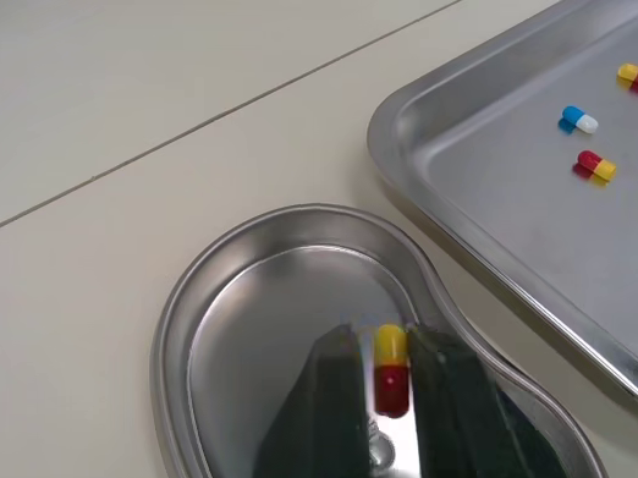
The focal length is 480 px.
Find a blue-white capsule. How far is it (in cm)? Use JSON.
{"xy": [582, 121], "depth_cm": 25.6}
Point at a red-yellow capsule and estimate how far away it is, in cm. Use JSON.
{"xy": [392, 378], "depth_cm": 9.6}
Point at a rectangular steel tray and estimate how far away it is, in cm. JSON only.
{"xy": [617, 263], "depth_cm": 21.3}
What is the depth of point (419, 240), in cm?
22.1
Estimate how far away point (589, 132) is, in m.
0.258
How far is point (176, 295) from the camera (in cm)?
18.2
